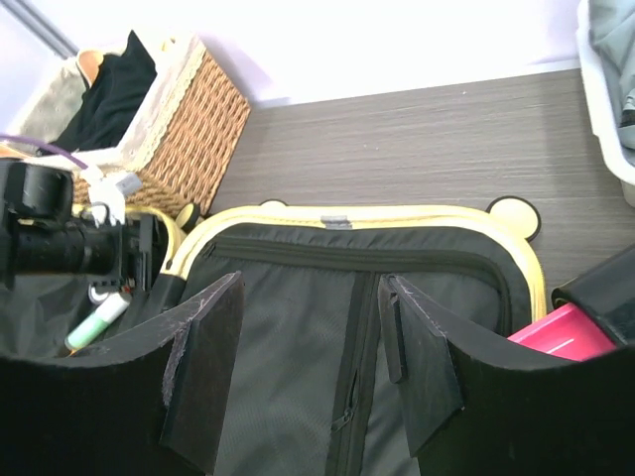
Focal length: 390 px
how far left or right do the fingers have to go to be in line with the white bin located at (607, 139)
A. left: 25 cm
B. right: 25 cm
B. right: 25 cm
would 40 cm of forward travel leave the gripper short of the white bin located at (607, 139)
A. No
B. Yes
A. No
